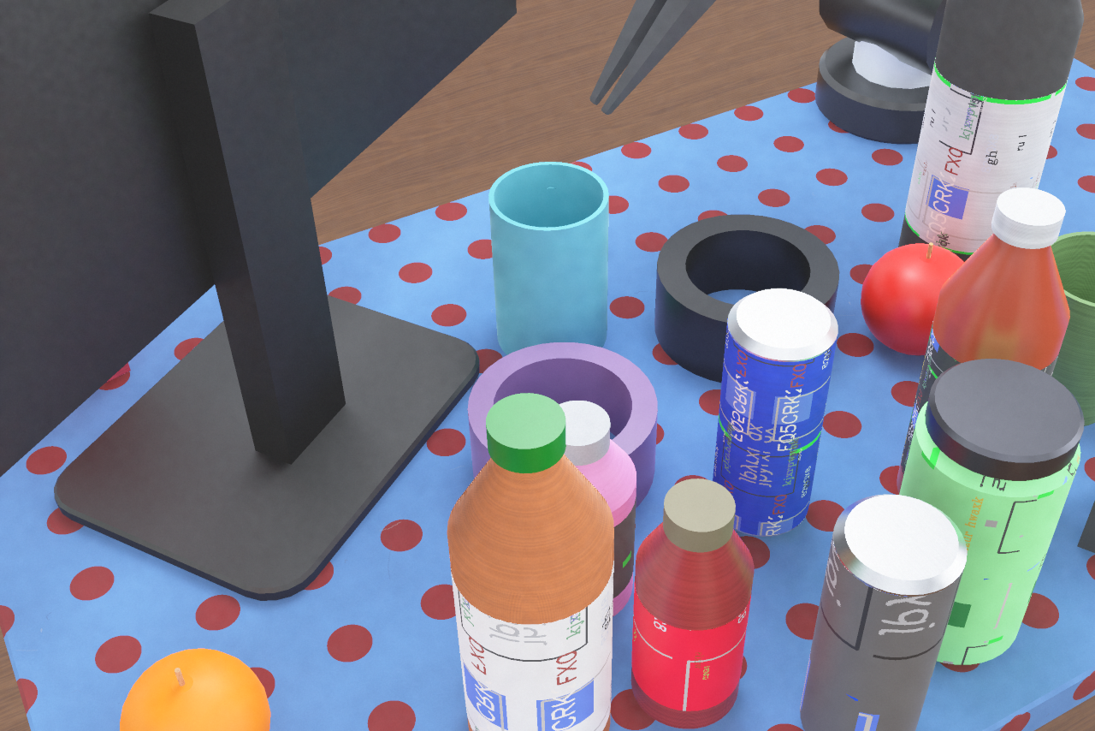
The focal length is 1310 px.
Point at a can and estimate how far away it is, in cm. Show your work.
Position in the image: (773, 407)
Opposite edges: (719, 403), (822, 421)
Size in pixels = sqrt((822 - 719)**2 + (421 - 403)**2) = 105 px
Actual size ~ 5.1 cm
Distance = focal length * actual size / size in pixels = 1310 * 5.1 / 105 = 63.6 cm
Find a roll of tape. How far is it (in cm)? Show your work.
Position in the image: (730, 267)
Opposite edges: (655, 333), (814, 236)
Size in pixels = sqrt((814 - 655)**2 + (333 - 236)**2) = 186 px
Actual size ~ 11.8 cm
Distance = focal length * actual size / size in pixels = 1310 * 11.8 / 186 = 83.1 cm
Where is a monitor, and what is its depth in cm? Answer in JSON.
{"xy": [185, 205], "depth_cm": 62.6}
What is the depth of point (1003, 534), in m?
0.567
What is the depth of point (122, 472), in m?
0.733
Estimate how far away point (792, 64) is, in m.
2.598
